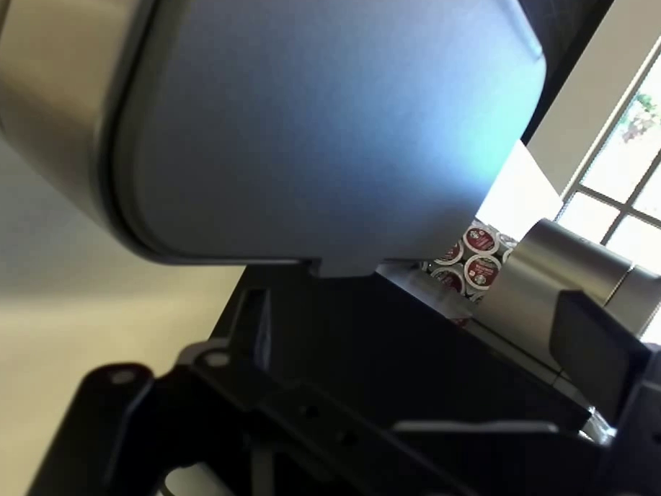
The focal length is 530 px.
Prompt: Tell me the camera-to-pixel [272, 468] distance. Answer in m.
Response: 0.098

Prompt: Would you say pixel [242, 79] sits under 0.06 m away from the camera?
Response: no

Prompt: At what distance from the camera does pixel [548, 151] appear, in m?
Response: 3.442

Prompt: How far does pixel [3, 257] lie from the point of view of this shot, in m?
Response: 0.329

